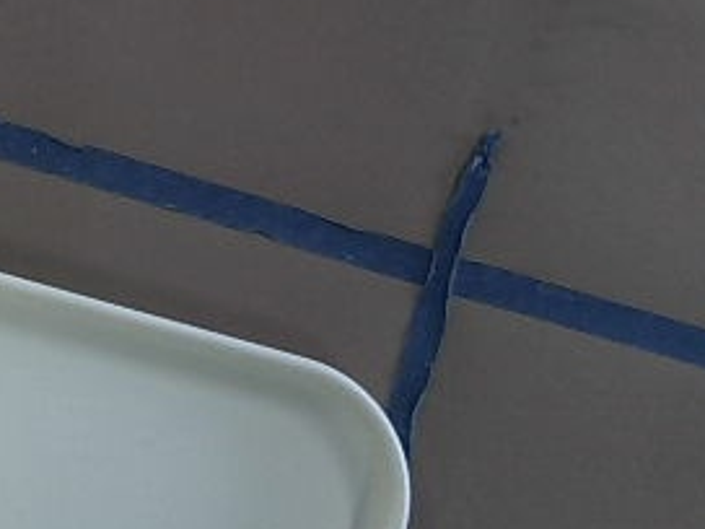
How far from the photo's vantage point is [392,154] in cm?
31.6

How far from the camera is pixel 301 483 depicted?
0.305m

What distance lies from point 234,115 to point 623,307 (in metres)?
0.114

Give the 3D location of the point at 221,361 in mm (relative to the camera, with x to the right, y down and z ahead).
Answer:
(-33, 24, 301)

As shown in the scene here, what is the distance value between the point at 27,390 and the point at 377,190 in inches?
4.05

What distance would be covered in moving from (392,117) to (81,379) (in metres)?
0.105

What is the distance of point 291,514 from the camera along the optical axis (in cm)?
30.4

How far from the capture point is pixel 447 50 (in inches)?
12.61

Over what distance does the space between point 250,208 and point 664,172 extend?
111 millimetres

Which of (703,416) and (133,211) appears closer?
(133,211)

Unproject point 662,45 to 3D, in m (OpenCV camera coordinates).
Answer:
(0.082, -0.059, 0.330)

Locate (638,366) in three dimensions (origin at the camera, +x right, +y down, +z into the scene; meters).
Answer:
(0.074, 0.027, 0.324)

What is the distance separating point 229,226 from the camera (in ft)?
1.011

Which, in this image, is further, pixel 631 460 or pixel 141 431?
pixel 631 460

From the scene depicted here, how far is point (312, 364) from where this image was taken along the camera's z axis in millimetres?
301

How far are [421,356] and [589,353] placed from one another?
45 millimetres

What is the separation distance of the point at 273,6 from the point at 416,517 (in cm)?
13.7

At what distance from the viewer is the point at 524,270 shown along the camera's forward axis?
32.0cm

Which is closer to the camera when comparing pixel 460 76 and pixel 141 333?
pixel 141 333

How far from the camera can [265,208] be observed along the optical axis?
0.310 meters

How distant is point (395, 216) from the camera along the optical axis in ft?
1.035
